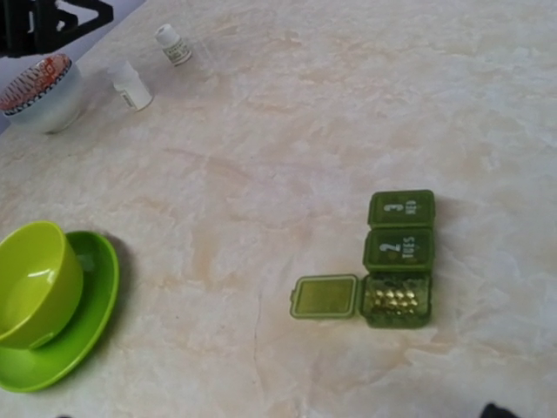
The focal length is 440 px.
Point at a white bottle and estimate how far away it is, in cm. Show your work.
Location: (175, 48)
Endpoints: (160, 28), (184, 61)
Size in the image = sqrt((184 - 160)^2 + (61 - 28)^2) = 41 px
Physical size ≈ 5.3 cm
Distance = focal length * physical size / size in the image = 440 * 5.3 / 41 = 56.9 cm
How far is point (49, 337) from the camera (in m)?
0.31
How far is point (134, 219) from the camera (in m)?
0.40
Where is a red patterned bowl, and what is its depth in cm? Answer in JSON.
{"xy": [39, 77], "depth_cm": 59.0}
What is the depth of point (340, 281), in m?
0.26
